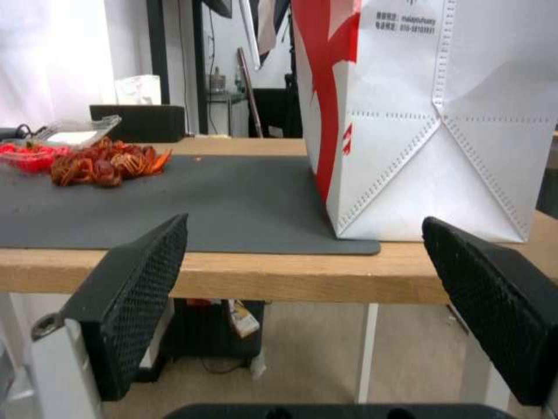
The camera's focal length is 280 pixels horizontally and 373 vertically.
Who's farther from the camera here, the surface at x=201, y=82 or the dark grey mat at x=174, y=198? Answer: surface at x=201, y=82
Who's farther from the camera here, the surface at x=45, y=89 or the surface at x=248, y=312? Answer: surface at x=248, y=312
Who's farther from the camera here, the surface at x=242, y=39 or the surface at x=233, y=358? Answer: surface at x=242, y=39
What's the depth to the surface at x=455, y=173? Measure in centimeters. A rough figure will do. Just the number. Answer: 27
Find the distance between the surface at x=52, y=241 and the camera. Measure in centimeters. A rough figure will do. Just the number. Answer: 29
